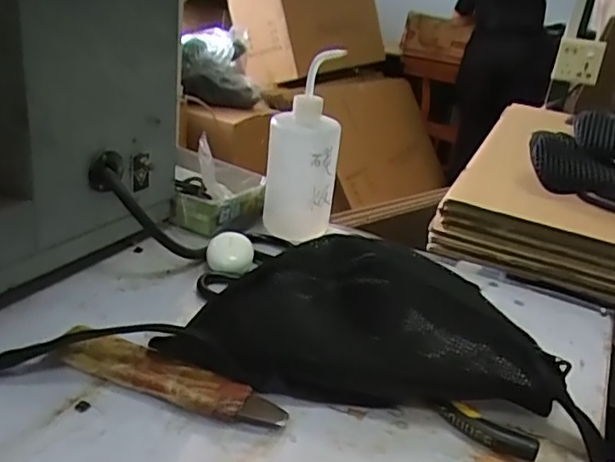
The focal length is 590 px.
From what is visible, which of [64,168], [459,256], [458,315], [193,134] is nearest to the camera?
[458,315]

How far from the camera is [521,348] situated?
437 millimetres

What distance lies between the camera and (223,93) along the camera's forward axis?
2.300m

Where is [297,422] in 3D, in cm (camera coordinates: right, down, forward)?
(-0.7, 13.5, 41.4)

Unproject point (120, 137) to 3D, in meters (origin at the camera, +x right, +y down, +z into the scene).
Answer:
(-0.179, -0.090, 0.563)

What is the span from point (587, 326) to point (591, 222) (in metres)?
0.161

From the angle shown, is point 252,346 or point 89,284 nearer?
point 252,346

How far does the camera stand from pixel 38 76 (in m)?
0.459

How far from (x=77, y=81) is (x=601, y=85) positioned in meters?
1.009

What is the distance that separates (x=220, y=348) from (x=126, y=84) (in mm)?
268

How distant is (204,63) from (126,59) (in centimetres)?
189.6

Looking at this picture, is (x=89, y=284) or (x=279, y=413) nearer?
(x=279, y=413)

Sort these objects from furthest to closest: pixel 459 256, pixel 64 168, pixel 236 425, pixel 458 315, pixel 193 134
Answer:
pixel 193 134
pixel 459 256
pixel 64 168
pixel 458 315
pixel 236 425

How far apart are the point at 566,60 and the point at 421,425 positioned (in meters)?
0.870

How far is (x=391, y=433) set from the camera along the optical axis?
0.420m

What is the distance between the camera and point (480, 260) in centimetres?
66.0

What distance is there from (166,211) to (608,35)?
83.7 centimetres

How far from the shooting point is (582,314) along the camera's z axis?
0.599 meters

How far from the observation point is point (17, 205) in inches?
18.86

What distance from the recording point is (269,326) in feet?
1.486

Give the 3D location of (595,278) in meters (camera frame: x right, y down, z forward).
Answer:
(0.300, 0.050, 0.615)

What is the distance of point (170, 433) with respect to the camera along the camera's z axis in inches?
15.57

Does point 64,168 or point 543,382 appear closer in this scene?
point 543,382
